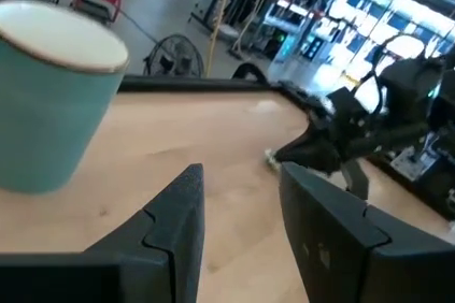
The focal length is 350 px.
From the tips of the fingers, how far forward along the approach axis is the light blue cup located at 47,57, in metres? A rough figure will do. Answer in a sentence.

The forward distance from the fingertips along the tool axis to the light blue cup located at 47,57 is 0.11 m.

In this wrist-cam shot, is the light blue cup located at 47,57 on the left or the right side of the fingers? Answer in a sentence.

In this image, the light blue cup located at 47,57 sits on the gripper's left.

